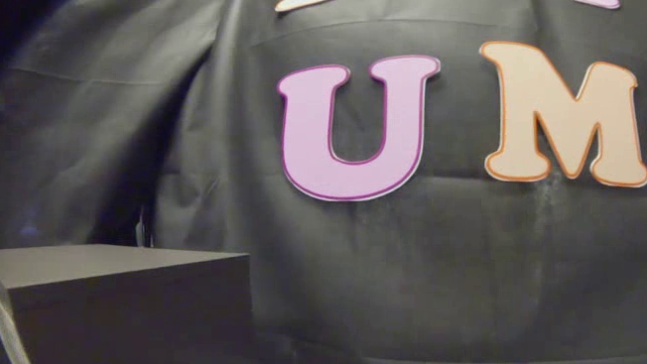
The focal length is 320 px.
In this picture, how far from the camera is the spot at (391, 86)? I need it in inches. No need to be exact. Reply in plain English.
The distance between the lens and the spot at (391, 86) is 21 inches.

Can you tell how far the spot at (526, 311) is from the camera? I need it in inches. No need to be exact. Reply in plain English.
The camera sees the spot at (526, 311) at a depth of 16 inches.

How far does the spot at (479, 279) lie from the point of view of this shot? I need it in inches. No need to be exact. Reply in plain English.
Looking through the camera, the spot at (479, 279) is about 18 inches away.

